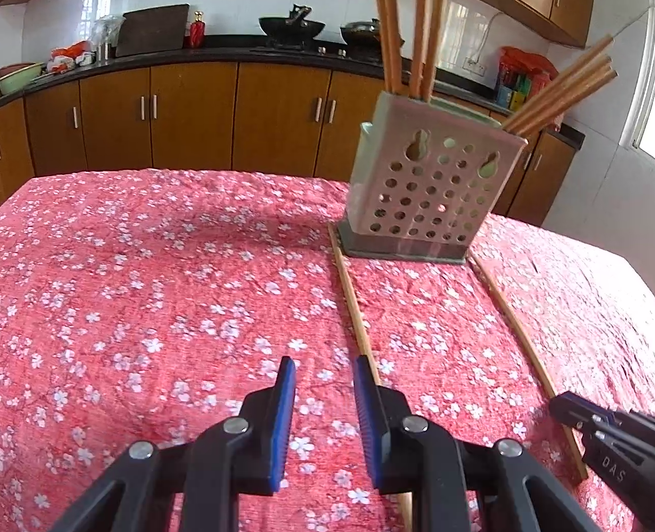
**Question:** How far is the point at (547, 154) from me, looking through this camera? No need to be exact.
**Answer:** 142 cm

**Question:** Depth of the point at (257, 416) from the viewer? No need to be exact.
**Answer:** 8 cm

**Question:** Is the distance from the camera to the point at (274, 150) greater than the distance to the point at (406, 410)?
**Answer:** yes

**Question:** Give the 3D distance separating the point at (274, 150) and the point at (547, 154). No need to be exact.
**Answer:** 152 cm

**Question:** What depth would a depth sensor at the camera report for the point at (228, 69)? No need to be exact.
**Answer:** 104 cm

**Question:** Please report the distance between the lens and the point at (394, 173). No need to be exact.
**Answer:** 23 cm

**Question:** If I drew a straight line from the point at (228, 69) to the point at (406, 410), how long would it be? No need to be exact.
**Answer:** 134 cm

